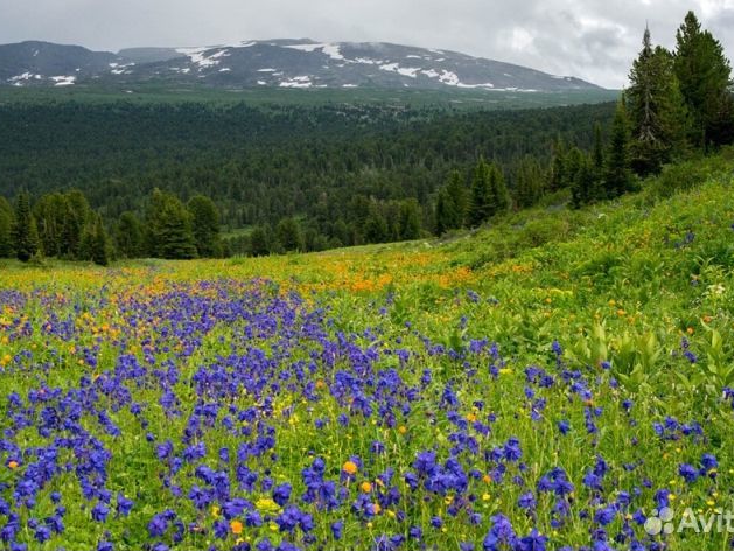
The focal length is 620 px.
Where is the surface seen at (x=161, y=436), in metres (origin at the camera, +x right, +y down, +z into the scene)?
(-1.73, 1.35, 5.22)

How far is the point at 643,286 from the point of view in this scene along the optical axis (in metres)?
9.58

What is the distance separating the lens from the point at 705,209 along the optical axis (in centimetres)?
1352

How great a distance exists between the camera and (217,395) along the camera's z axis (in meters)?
6.13

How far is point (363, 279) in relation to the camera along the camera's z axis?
55.6 feet

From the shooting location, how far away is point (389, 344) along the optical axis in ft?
26.8

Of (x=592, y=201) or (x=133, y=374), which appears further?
(x=592, y=201)

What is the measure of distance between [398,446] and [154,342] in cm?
513

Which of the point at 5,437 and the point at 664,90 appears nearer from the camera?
the point at 5,437

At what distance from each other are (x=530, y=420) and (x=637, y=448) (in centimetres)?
84

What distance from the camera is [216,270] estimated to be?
2594 centimetres

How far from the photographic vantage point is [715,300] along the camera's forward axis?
8.24 m

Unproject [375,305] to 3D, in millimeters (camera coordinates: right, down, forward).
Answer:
(157, 576, 11945)

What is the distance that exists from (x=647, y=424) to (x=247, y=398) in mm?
3587

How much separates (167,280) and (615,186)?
3618 centimetres

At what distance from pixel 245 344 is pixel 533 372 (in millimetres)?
4164

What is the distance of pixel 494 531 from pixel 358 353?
415 cm

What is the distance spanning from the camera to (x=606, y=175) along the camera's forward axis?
151 feet

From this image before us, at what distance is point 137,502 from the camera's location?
14.1ft

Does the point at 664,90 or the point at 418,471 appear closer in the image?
the point at 418,471

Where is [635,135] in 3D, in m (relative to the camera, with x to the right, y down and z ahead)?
(21.24, -11.03, 48.87)

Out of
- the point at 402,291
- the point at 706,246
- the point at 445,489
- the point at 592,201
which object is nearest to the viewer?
the point at 445,489

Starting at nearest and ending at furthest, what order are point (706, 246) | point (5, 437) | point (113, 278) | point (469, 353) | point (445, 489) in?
point (445, 489) < point (5, 437) < point (469, 353) < point (706, 246) < point (113, 278)
